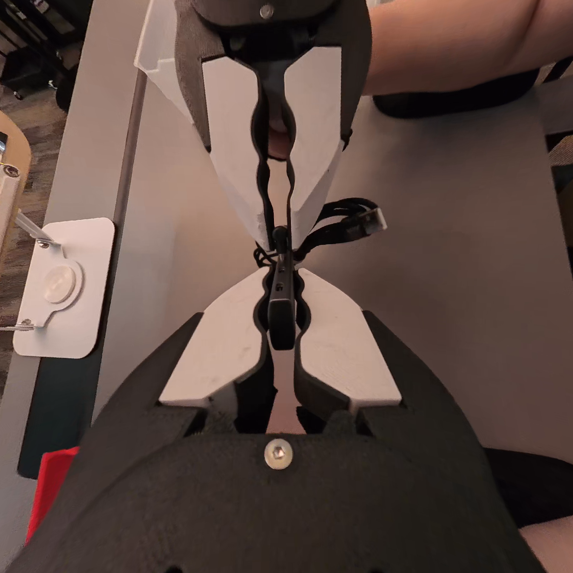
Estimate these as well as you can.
**Is the gap between the camera and pixel column 497, row 369 smaller than 0.2 m?
Options: No | Yes**
No

**How far off is pixel column 470, row 86 from whoever took this picture?
Options: 0.276 m | 0.134 m**
0.276 m

**What is the depth value of pixel column 297, row 330?
Options: 0.284 m | 0.616 m**
0.284 m

**please estimate depth for pixel column 415, row 390
Options: 0.066 m | 0.129 m**
0.066 m

**Need to know the nearer one: pixel column 402, row 275 or pixel column 205, row 125.
Options: pixel column 402, row 275 | pixel column 205, row 125**
pixel column 205, row 125

**What depth would a depth sensor at the camera report for pixel column 539, row 349?
Options: 0.670 m | 0.242 m | 0.340 m | 0.477 m**
0.242 m

**Estimate the true distance between pixel column 497, row 369 and pixel column 205, row 125.
Options: 0.330 m | 0.657 m**
0.330 m

